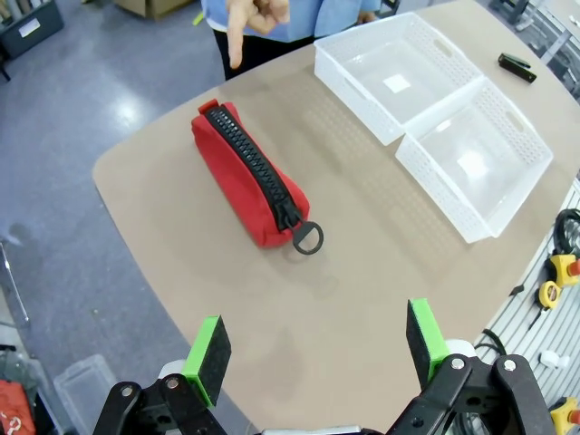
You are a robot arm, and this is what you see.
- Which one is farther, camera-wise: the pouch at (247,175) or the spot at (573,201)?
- The spot at (573,201), by depth.
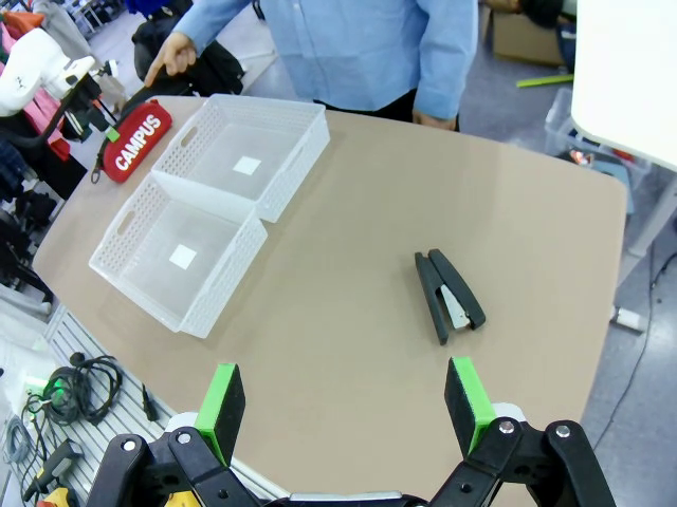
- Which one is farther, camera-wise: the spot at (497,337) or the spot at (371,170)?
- The spot at (371,170), by depth.
